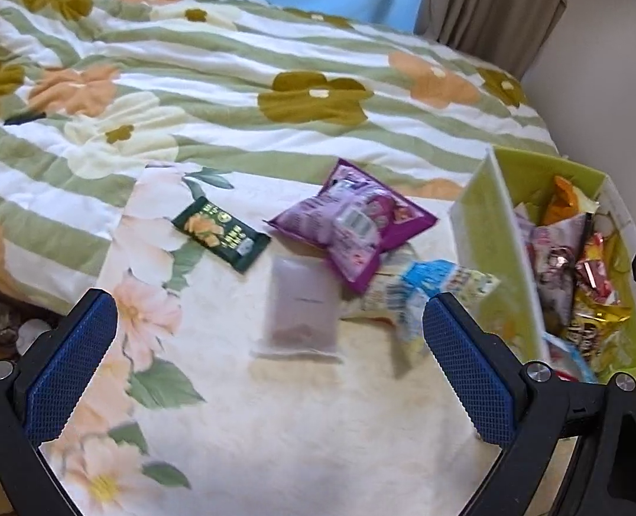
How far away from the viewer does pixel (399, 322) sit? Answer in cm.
The camera is 36 cm from pixel (399, 322).
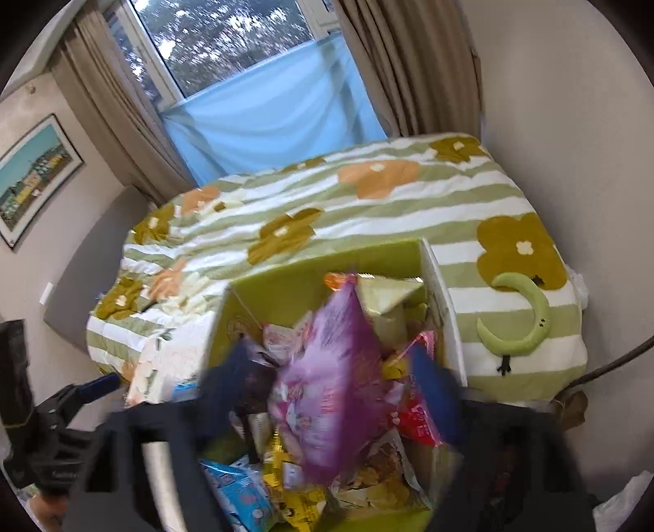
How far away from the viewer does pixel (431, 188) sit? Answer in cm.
The camera is 77 cm from pixel (431, 188).
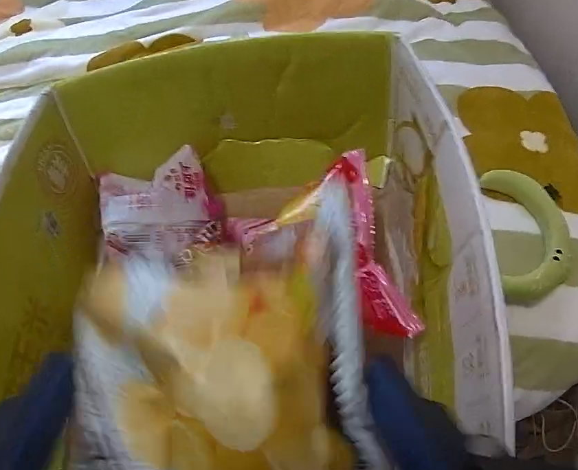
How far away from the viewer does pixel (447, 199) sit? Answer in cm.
The camera is 20 cm from pixel (447, 199).
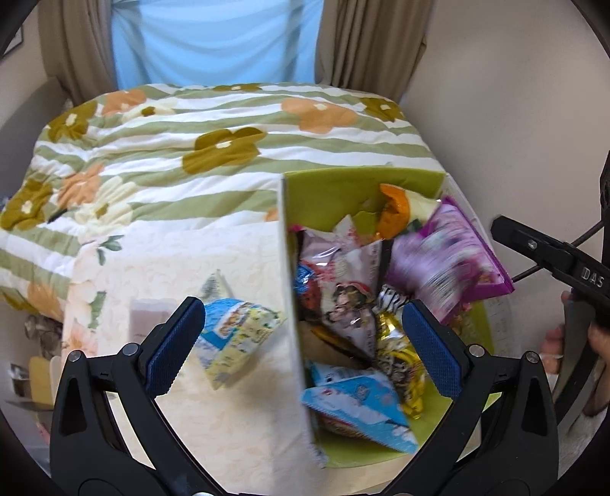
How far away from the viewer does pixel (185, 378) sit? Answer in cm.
The camera is 25 cm from pixel (185, 378).
